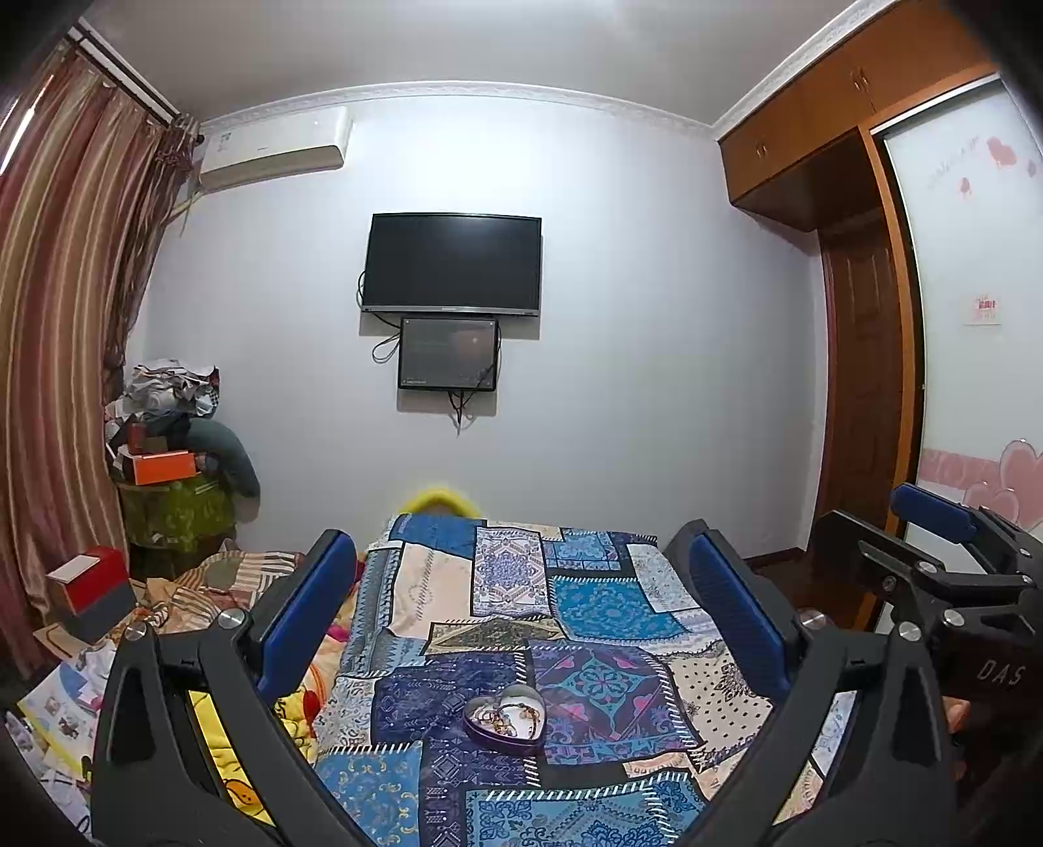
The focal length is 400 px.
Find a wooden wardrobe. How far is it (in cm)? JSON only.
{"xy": [861, 365], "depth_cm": 154.5}
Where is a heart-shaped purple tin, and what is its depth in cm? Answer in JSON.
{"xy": [504, 718], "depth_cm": 37.1}
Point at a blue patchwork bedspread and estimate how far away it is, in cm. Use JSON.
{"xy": [587, 606], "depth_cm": 79.7}
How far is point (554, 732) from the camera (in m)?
0.375
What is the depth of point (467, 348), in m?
1.556
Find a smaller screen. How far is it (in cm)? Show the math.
Pixel: (448, 354)
Endpoints: (398, 356), (498, 357)
Span in pixels = √((498 - 398)² + (357 - 356)²) = 100 px
Physical span ≈ 40.2 cm
Distance = focal length × physical span / span in pixels = 400 × 40.2 / 100 = 160.8 cm
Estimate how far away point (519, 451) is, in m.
1.695
